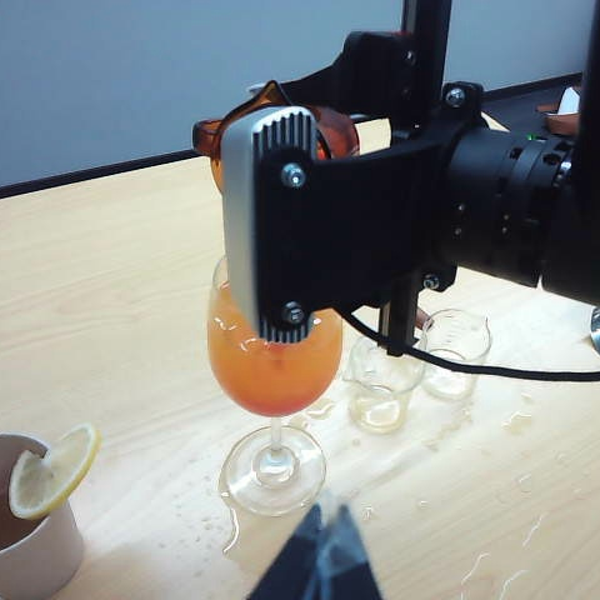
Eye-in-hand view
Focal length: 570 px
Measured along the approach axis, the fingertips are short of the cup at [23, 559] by 13.2 cm.
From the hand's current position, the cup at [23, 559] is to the left.
